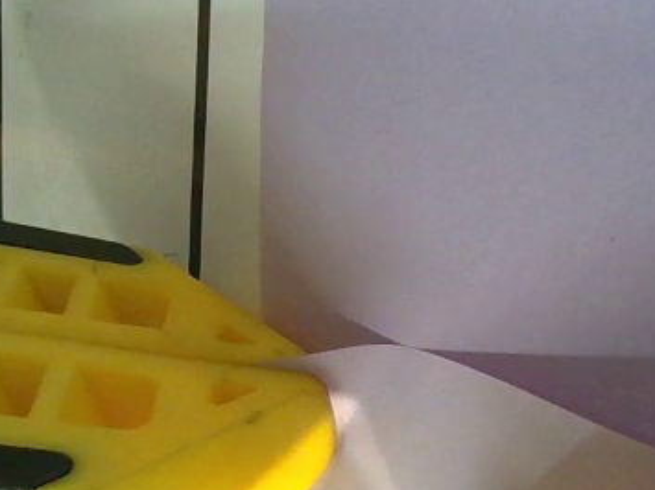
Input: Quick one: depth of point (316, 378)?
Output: 4.2 in
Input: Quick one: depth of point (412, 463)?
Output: 3.8 in
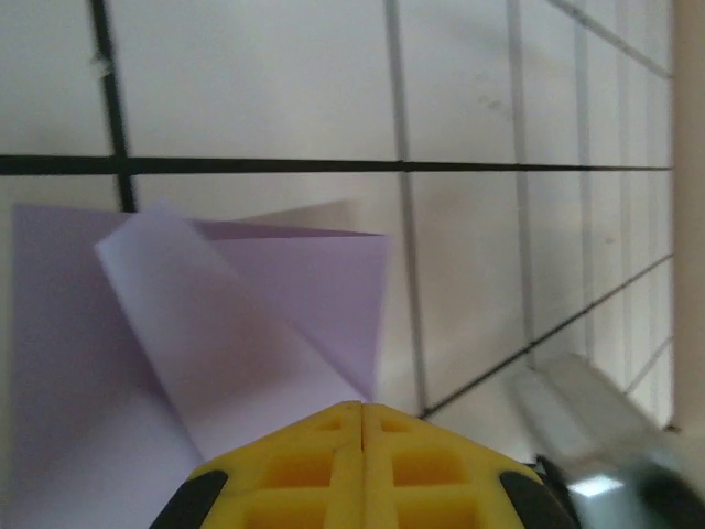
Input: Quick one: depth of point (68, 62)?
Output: 3.5 in
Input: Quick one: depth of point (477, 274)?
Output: 8.1 in
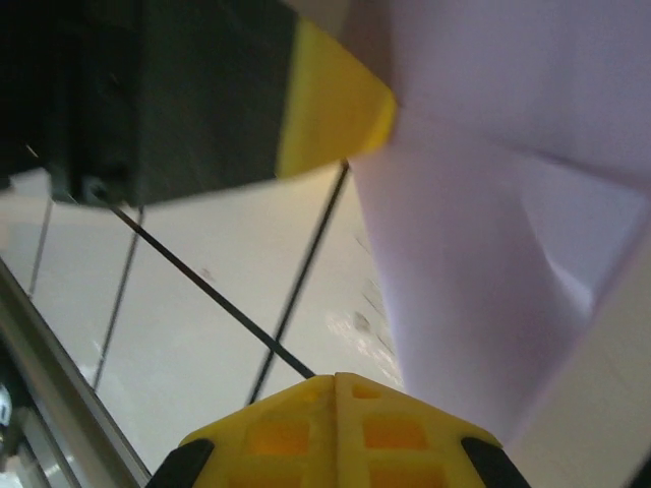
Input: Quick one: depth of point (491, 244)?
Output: 4.0 in
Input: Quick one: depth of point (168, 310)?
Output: 7.1 in
